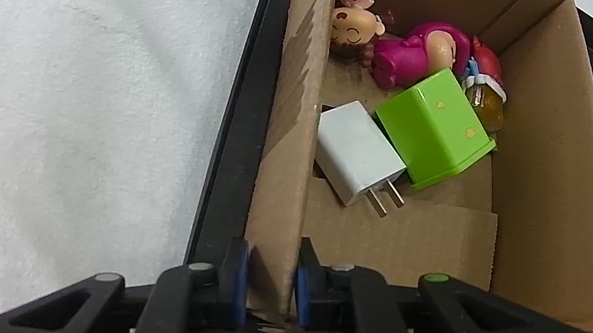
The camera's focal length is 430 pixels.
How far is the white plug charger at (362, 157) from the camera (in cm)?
21.5
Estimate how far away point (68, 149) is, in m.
0.203
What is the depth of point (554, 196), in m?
0.185
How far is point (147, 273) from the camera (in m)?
0.192
